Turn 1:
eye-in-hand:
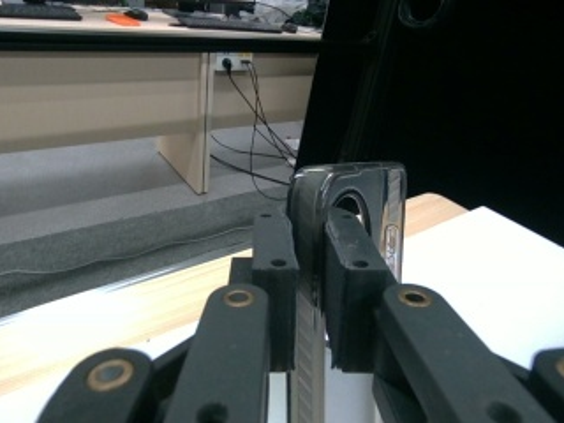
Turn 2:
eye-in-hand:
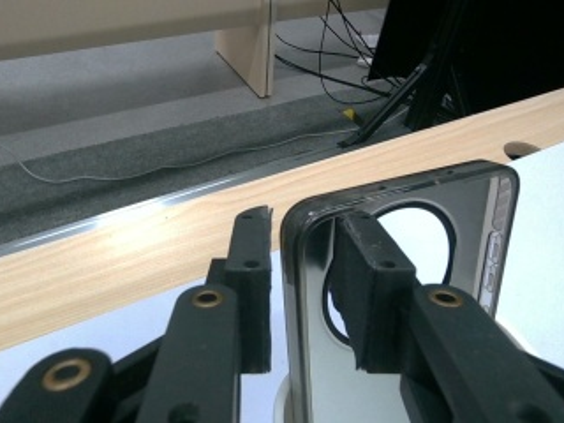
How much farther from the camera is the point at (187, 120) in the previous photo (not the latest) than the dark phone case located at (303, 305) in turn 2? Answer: 1.52 meters.
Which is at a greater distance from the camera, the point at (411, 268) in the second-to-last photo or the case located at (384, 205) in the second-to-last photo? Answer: The point at (411, 268) in the second-to-last photo.
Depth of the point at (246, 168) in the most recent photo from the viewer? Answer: 1.41 meters.
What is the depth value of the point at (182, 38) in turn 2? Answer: 2.17 meters.
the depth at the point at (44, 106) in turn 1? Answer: 1.32 meters.
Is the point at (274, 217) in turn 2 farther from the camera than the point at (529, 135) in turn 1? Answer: No.
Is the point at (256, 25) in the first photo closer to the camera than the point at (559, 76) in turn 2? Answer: No.
